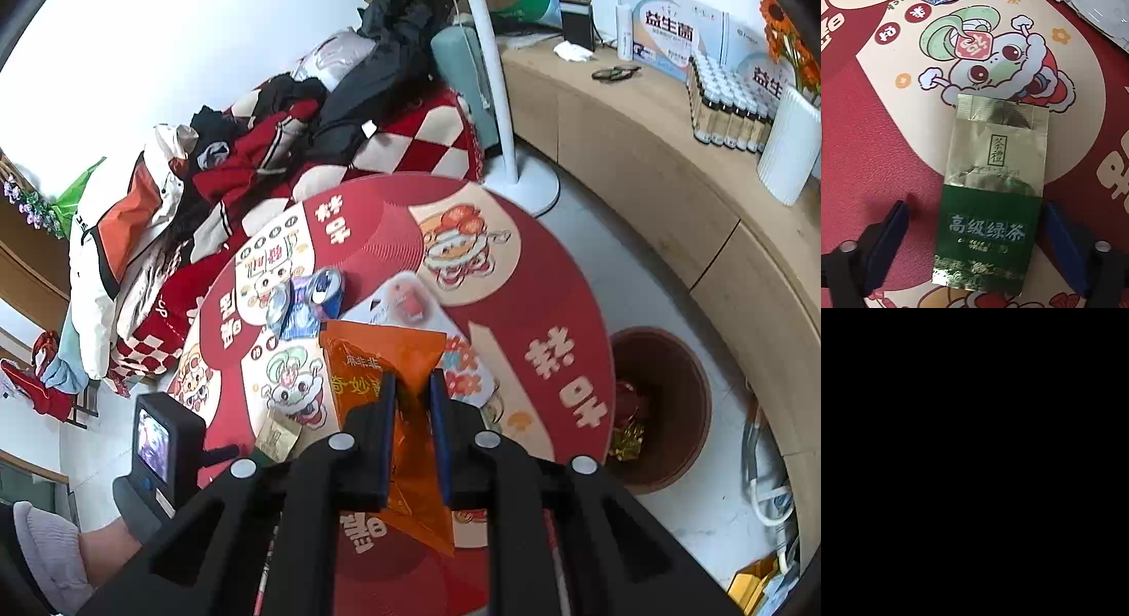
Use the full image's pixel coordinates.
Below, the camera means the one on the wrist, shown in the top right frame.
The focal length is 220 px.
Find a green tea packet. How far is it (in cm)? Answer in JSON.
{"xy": [994, 196], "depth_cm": 11.4}
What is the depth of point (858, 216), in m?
0.124
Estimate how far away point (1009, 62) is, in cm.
13.4
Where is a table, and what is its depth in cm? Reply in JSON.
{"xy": [833, 128], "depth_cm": 13.3}
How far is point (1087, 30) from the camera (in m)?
0.136
